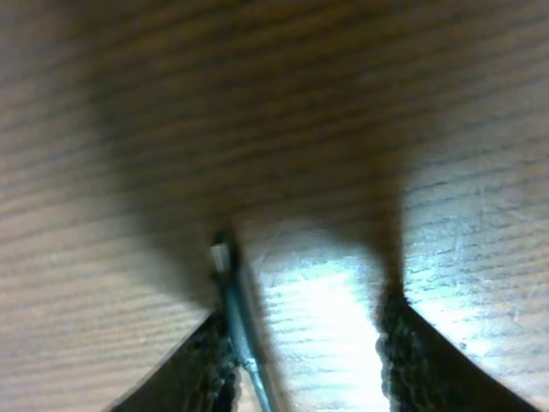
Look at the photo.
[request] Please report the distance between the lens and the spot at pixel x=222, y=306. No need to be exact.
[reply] around 9 cm
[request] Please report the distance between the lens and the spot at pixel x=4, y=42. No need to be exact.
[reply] around 7 cm
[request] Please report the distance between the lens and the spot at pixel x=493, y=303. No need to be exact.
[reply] around 9 cm
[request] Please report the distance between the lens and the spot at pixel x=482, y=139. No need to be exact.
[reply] around 7 cm
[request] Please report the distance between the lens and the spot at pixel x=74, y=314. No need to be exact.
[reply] around 10 cm
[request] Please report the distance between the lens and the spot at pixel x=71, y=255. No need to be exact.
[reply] around 9 cm
